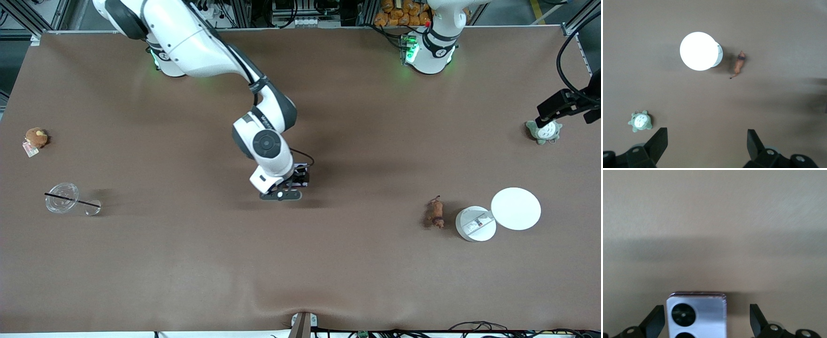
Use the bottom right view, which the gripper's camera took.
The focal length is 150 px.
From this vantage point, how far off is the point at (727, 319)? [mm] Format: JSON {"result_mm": 185}
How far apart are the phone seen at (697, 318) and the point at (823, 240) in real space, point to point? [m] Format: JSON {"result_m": 0.17}
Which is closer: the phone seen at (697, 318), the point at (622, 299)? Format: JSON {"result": "phone seen at (697, 318)"}
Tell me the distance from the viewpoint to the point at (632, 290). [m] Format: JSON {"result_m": 0.19}
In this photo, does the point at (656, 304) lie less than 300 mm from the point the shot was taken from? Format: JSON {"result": true}
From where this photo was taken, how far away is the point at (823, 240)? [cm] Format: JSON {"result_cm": 16}
